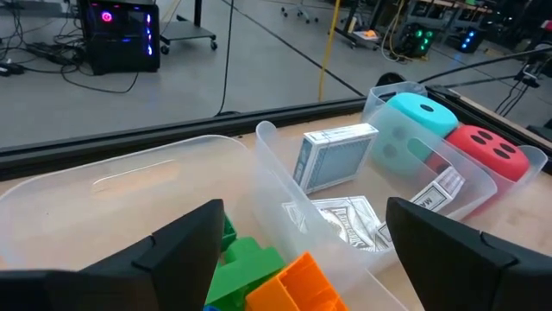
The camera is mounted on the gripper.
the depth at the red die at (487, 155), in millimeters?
The camera is 285 millimeters from the red die at (487, 155).
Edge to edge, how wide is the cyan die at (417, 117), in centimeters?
Somewhere near 7.4 centimeters.
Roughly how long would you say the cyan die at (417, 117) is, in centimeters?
I'd guess 10.8 centimeters.
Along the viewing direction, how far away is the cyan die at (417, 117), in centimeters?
32.2 centimeters from the camera.
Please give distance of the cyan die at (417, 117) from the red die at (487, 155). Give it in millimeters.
They're about 80 millimeters apart.
